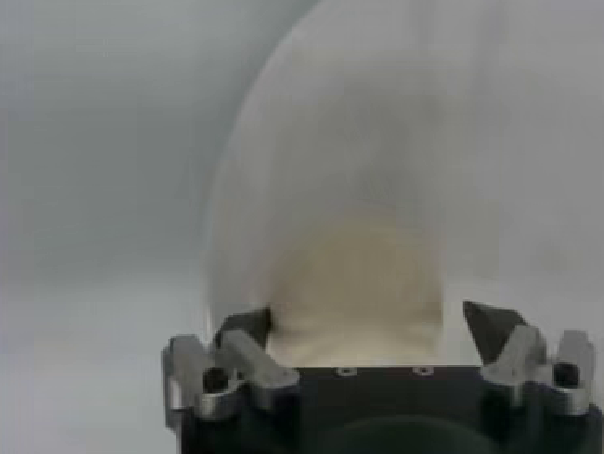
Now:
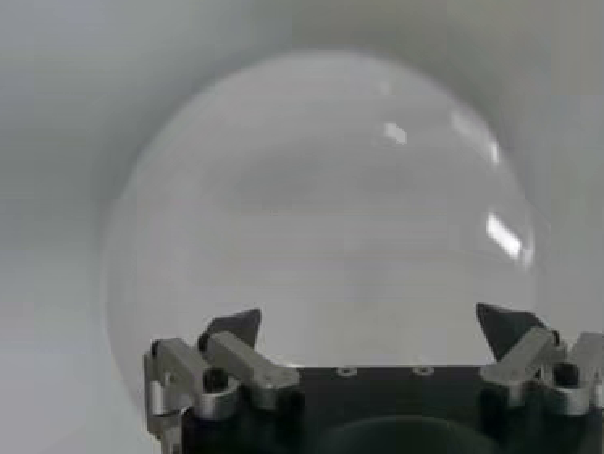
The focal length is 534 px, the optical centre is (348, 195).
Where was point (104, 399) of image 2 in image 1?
hidden
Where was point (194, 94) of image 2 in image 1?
[325, 8]
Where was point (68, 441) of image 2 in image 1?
out of view
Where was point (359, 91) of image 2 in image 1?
out of view
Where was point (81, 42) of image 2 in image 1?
out of view
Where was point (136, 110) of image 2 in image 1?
[245, 32]
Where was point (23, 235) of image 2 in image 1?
[94, 213]
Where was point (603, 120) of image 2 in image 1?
out of view
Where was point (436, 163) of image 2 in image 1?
out of view
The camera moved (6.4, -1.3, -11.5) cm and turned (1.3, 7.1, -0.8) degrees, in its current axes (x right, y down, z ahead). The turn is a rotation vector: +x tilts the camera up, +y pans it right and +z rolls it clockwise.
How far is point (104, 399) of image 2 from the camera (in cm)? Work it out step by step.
In image 1: hidden, so can't triangulate
Estimated depth ≈ 34.5 cm
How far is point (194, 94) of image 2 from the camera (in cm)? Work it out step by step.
In image 1: (325, 8)
Lens distortion: small
Corrected for the turn = (325, 8) rotated by (-1.3, -7.1, 0.8) degrees = (261, 18)
Disparity in y = 18 - 94 = -76 px
Pixels from centre = 18 - 195 = -177 px
Depth = (focal length * move down - pixels from centre * move ahead) / disparity = (534 * (-1.3) - (-177) * (-11.5)) / (-76) = (-694.2 - 2035.5) / (-76) = -2729.7 / (-76) = 35.9 cm
